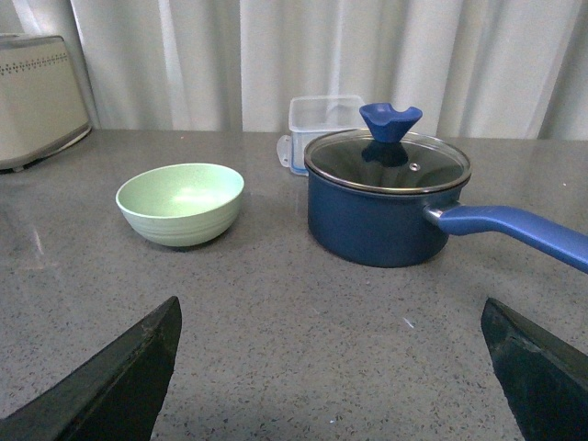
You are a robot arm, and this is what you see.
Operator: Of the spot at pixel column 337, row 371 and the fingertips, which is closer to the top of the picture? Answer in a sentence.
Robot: The fingertips are nearer the top of the picture than the spot at pixel column 337, row 371.
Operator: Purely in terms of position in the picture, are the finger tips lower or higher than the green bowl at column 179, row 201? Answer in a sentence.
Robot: The finger tips are lower in the picture.
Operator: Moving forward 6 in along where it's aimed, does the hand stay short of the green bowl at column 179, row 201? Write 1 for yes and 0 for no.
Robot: 1
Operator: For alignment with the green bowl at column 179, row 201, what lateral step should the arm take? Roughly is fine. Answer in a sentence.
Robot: The lateral move that lines the hand up with the green bowl at column 179, row 201 is 15 cm to the left.
